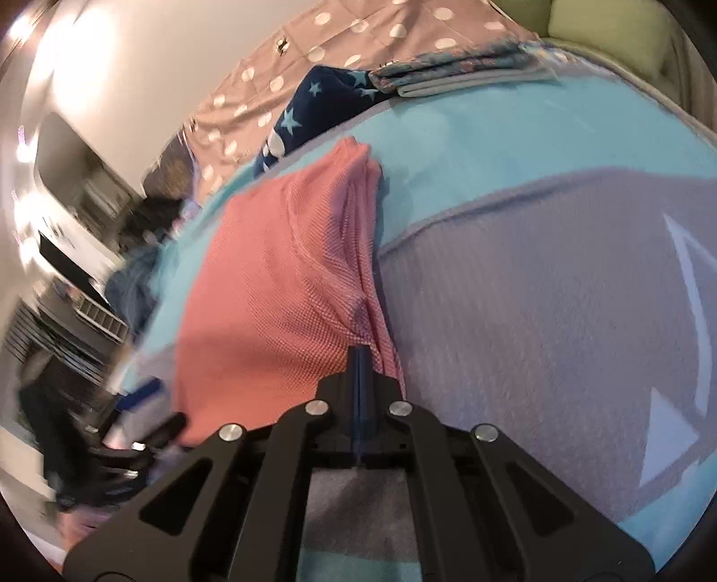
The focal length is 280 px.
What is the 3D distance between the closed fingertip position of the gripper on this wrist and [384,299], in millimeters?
32

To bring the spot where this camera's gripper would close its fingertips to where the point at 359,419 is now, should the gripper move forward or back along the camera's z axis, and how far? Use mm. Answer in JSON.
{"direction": "back", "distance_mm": 55}

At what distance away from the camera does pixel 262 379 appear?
13.6cm

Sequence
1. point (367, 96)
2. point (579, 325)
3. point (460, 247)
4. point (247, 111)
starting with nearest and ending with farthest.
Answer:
point (579, 325) < point (460, 247) < point (367, 96) < point (247, 111)

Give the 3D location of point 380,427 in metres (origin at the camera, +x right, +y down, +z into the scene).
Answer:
(0.006, 0.042, 0.074)

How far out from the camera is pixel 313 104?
1.273ft

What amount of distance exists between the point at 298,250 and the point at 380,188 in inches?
3.49

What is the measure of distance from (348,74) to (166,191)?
1312mm

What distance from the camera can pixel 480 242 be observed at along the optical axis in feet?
0.414

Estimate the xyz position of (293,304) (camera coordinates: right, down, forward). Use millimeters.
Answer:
(-34, 10, 141)

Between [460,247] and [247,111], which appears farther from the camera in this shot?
[247,111]

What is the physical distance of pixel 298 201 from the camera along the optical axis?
19.9cm

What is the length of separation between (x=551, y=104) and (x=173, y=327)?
506 mm

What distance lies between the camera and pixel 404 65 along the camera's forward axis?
0.824 feet

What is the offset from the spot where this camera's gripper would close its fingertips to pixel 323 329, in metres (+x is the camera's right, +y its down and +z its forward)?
(-0.018, -0.015, 0.001)

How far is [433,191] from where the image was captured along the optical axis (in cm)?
16.6

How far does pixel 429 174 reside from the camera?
0.589 ft

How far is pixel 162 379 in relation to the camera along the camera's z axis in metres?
0.236

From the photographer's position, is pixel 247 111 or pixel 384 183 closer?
pixel 384 183

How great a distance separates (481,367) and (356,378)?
47 millimetres

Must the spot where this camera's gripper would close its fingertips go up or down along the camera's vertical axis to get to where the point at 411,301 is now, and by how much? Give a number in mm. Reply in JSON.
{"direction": "up", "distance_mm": 28}

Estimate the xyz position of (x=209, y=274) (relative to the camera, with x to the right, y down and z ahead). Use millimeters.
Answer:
(-128, -9, 212)

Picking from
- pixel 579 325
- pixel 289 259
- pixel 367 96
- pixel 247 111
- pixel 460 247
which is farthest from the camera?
pixel 247 111

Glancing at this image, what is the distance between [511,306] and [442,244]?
51 mm

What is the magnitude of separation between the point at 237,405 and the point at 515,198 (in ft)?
0.637

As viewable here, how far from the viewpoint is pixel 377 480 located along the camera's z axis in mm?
86

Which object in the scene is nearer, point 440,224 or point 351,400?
point 351,400
